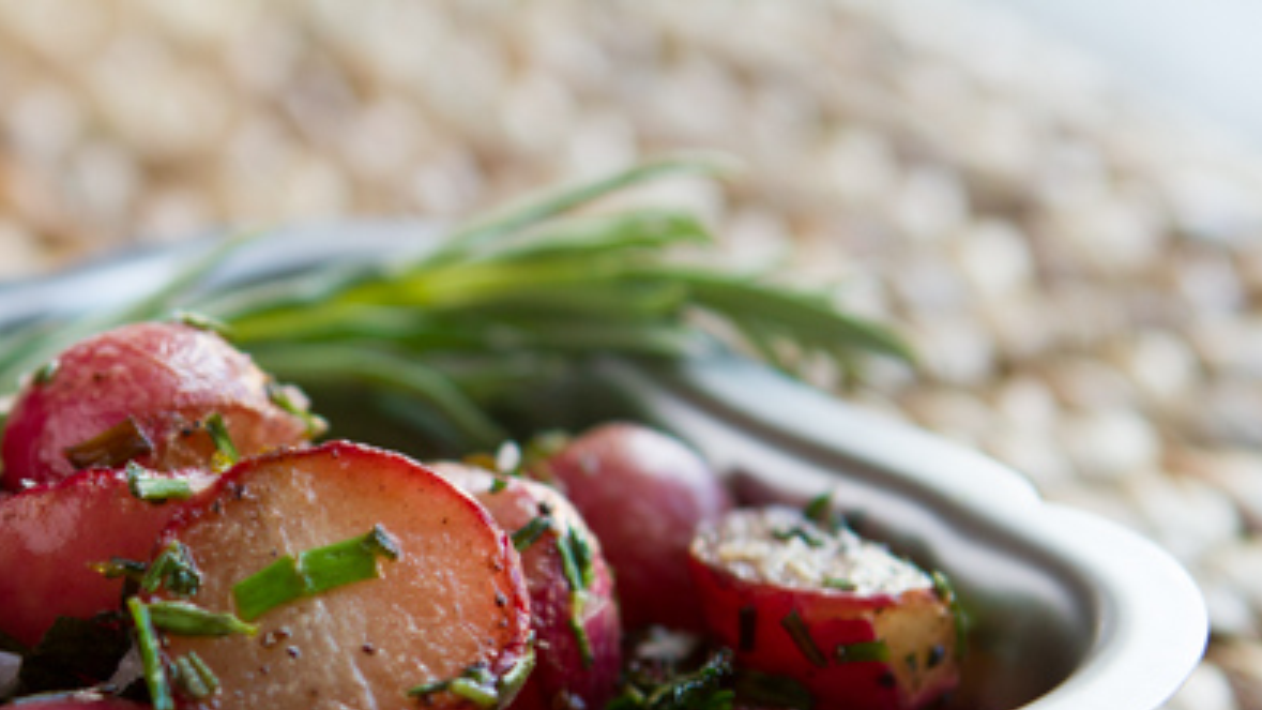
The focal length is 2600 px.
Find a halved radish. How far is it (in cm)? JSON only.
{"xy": [332, 612], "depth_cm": 19.6}
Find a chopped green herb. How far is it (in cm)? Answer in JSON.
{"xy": [313, 573], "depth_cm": 19.6}
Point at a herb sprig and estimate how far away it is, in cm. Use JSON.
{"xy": [489, 313], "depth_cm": 28.8}
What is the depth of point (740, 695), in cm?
22.4
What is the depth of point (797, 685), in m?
0.225
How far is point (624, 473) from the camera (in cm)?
24.3
